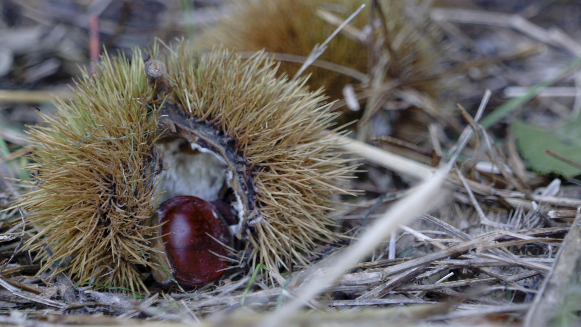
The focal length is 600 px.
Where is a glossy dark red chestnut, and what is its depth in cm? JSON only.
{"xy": [191, 242], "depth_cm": 16.0}
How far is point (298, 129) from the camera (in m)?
0.164
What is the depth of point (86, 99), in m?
0.158
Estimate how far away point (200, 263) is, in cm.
16.1
